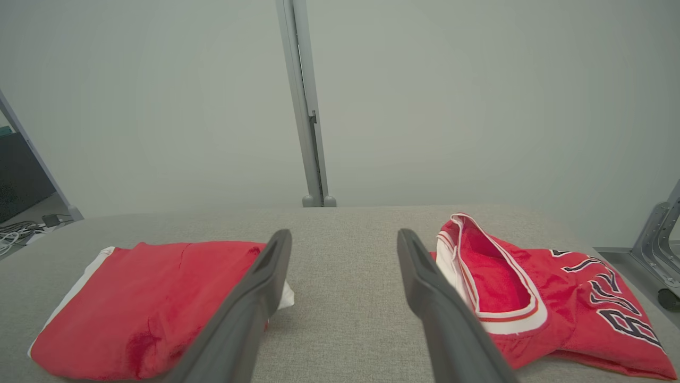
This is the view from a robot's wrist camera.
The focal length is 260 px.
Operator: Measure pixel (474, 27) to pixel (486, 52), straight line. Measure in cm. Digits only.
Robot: 6.1
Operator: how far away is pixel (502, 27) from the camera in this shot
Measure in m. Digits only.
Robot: 0.557
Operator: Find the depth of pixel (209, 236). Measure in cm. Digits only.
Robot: 45.3
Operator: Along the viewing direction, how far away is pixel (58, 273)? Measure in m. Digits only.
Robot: 0.399
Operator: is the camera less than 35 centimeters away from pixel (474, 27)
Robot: No.
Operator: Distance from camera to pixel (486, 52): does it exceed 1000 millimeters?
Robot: No.
